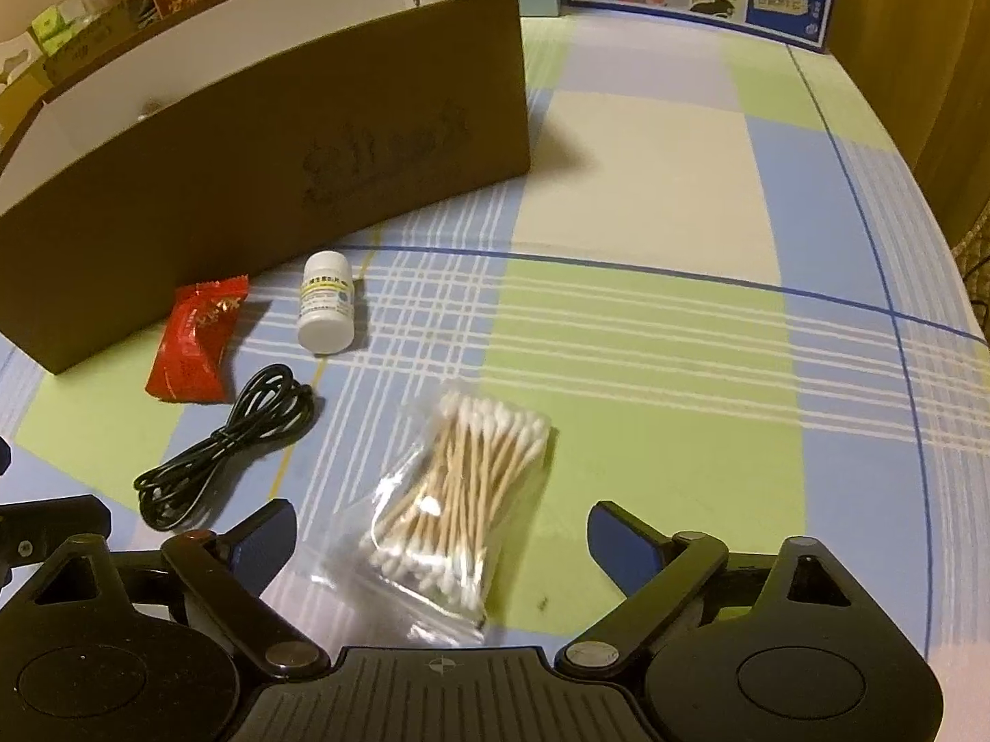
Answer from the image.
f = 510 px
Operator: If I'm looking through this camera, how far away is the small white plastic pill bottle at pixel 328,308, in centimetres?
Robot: 22.6 cm
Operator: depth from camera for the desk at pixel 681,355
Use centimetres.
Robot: 21.2 cm
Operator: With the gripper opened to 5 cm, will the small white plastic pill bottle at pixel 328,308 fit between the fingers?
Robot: yes
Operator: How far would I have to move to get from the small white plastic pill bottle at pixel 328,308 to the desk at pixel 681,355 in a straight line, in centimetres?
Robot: 16.1 cm
